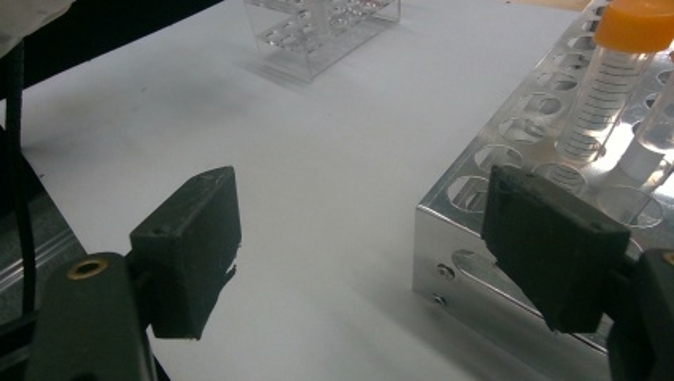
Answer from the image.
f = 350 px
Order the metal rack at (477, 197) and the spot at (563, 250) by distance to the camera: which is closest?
The spot at (563, 250).

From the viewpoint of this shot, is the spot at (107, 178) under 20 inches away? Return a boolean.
True

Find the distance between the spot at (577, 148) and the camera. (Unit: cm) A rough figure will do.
14 centimeters.

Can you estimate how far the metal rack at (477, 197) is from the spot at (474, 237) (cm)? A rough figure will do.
2 centimeters.

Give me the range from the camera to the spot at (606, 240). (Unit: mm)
66 millimeters.

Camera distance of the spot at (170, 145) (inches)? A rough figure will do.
12 inches.

